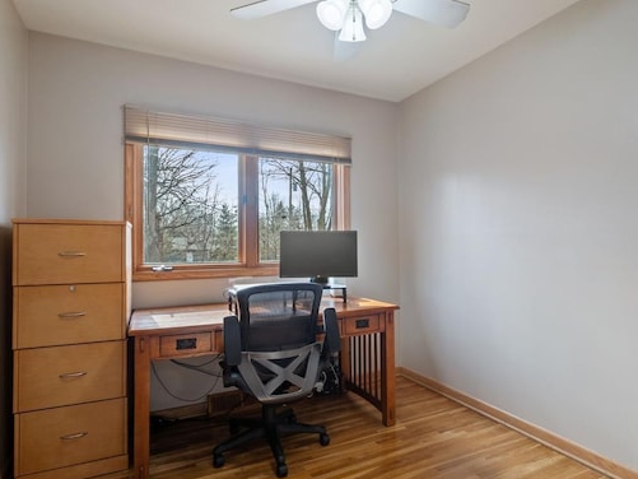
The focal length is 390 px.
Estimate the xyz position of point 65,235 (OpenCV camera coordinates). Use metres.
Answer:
(-1.24, -0.02, 2.00)

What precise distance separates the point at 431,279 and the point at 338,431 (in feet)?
4.48

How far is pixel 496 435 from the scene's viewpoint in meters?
2.30

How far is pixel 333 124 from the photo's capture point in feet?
10.7

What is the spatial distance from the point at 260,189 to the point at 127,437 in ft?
5.93

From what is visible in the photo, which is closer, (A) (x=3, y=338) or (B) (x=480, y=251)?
(A) (x=3, y=338)

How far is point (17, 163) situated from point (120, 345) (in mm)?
1173

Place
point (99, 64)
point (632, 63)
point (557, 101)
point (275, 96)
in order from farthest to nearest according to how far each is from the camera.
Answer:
point (275, 96) → point (99, 64) → point (557, 101) → point (632, 63)

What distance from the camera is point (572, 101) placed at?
208cm

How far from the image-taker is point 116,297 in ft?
6.80

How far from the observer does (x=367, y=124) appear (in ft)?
11.2

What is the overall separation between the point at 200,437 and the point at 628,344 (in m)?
2.42

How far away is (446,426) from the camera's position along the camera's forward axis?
2434 millimetres

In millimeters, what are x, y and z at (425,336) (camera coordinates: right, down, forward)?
(889, 807, 3161)

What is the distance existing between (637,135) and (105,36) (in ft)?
9.87

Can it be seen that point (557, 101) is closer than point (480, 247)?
Yes

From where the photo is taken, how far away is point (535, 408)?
2.25 m

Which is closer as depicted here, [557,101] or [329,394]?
[557,101]

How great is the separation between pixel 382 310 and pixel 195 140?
5.67 feet

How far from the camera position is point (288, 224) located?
316 cm

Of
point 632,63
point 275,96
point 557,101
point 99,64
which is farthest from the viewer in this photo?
point 275,96

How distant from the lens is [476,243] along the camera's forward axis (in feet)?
8.82

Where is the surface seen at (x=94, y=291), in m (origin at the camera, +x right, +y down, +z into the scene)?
(-1.12, 0.26, 2.04)
